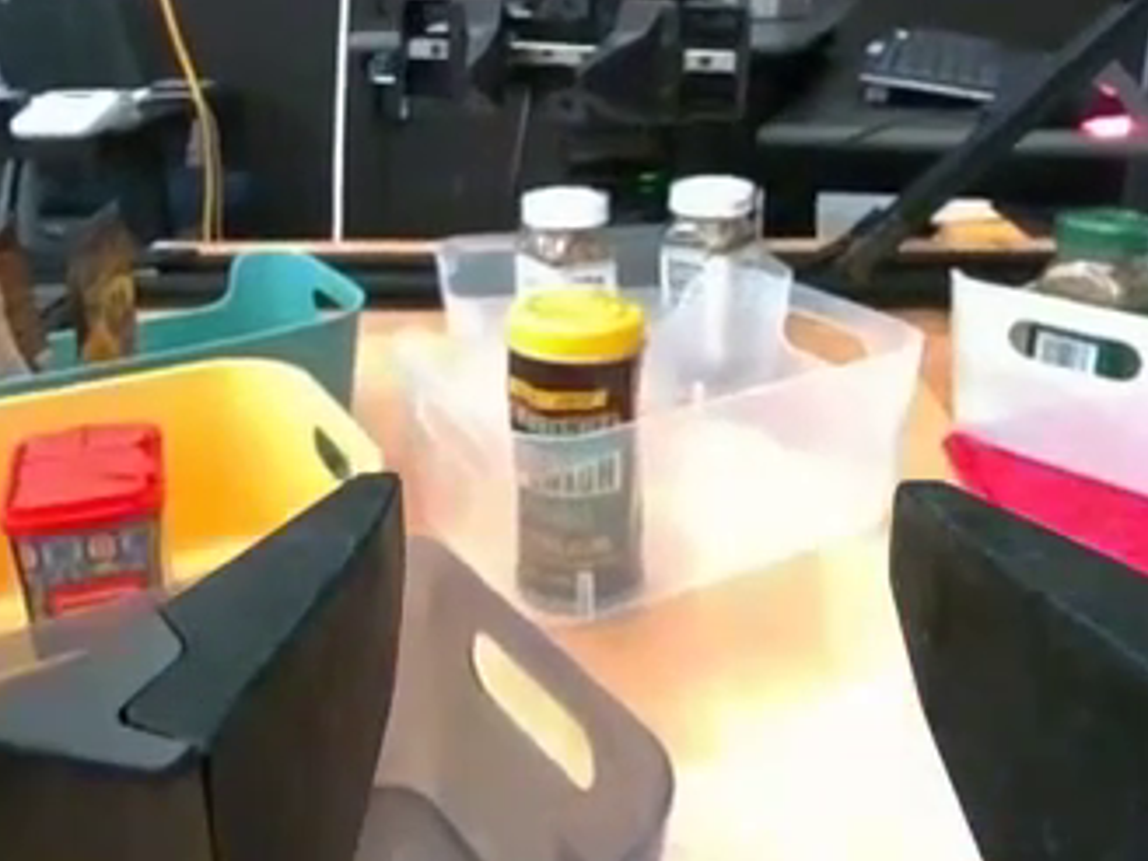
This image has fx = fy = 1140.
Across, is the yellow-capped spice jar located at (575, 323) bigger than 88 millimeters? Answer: no
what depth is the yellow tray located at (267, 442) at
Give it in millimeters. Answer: 456 millimeters
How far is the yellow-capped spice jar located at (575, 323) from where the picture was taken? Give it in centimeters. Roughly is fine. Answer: 39 centimeters
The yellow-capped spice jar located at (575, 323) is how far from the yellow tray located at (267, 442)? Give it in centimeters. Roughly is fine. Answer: 14 centimeters
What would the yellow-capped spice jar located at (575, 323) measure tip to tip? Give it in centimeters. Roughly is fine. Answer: 12 centimeters
